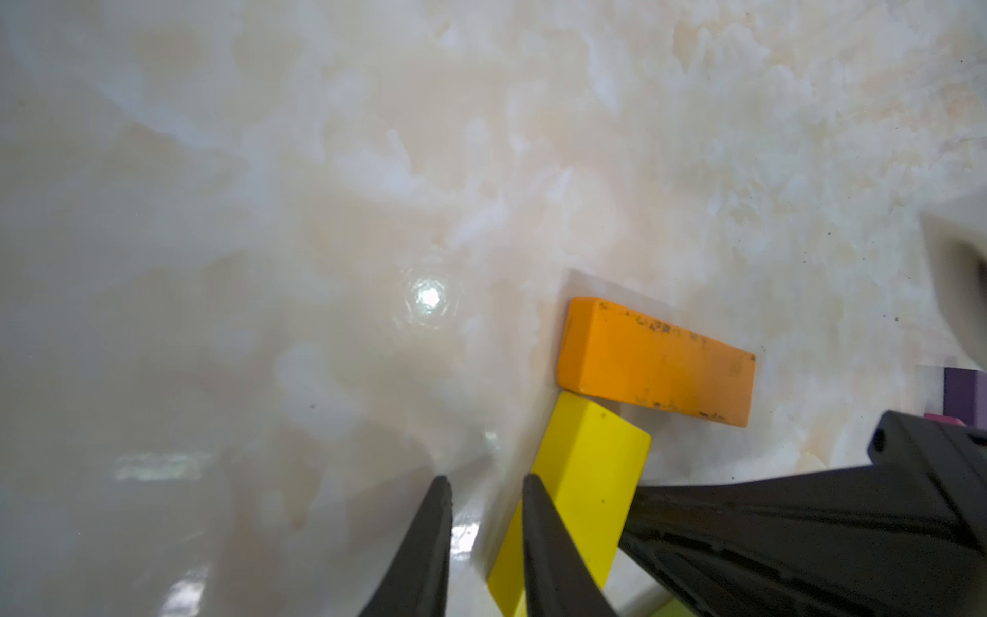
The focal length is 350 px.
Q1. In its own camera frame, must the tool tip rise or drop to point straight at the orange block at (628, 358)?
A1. Up

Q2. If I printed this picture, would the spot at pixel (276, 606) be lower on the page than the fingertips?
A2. Yes

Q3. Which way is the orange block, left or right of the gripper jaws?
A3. Right

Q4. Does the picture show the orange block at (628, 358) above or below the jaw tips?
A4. Above

